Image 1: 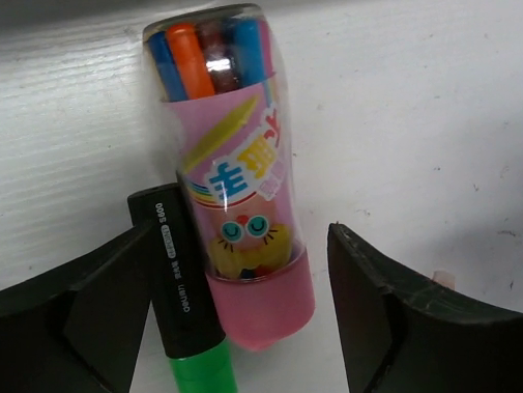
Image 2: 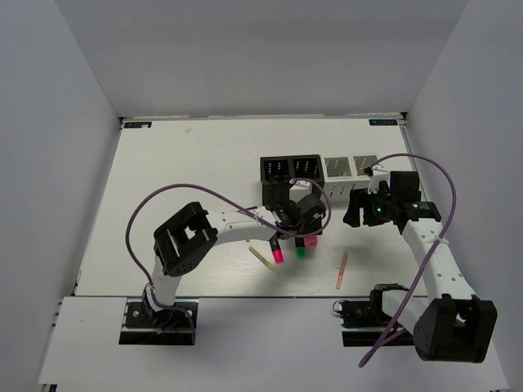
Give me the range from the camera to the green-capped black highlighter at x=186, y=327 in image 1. It's about 6.9 in away.
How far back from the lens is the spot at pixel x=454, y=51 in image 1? It's about 8.0 in away.
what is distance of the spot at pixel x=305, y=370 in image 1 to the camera The depth is 8.6 in.
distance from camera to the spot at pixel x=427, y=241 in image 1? It's about 8.9 in away.
